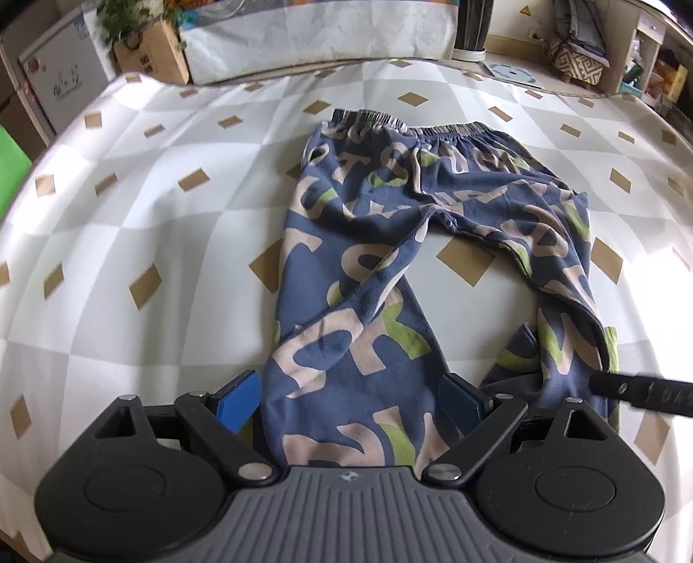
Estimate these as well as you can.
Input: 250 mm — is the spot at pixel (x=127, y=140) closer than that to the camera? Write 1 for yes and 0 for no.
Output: 0
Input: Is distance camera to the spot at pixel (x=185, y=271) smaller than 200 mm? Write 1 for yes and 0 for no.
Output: 0
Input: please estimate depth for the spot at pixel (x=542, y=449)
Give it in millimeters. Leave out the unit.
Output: 61
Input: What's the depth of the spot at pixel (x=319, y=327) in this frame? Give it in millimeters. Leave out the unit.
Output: 238
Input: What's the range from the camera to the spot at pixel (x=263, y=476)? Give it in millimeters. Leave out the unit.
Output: 58
